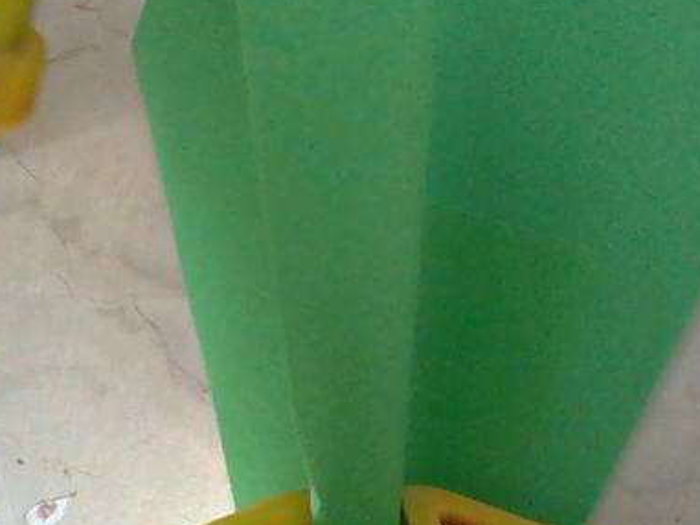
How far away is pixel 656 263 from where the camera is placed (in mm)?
87

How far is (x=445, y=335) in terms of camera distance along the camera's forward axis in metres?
0.096

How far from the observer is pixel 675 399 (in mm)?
85

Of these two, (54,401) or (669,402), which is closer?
(669,402)

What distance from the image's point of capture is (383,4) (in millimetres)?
101

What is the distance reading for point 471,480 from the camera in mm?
93

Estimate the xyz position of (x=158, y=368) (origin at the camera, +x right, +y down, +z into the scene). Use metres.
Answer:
(-0.030, 0.017, 0.115)

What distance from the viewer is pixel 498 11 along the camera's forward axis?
0.314 feet

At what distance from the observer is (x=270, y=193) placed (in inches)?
4.07

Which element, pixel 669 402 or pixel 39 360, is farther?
pixel 39 360

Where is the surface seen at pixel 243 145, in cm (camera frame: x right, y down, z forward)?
(-1.6, -1.8, 11.2)

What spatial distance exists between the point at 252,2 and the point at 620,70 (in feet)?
0.177

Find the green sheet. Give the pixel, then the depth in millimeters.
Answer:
[542, 90], 93 millimeters

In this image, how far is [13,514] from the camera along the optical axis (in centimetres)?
12.3

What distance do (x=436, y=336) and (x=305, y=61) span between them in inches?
1.70

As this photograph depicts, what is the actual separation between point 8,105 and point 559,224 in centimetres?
8.3
